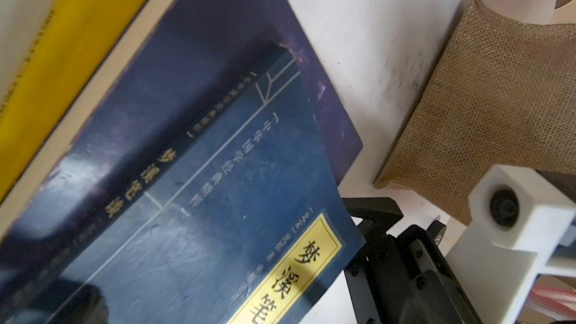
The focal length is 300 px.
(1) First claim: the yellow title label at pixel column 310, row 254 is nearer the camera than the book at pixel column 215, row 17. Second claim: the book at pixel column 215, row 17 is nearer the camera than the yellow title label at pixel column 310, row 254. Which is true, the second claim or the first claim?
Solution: the second claim
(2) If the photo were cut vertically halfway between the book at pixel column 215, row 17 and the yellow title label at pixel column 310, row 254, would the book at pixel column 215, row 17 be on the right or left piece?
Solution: left
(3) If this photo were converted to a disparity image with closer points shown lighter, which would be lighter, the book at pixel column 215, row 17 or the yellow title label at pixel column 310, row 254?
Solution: the book
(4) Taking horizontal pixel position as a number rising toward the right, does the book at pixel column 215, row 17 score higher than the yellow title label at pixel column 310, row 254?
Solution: no
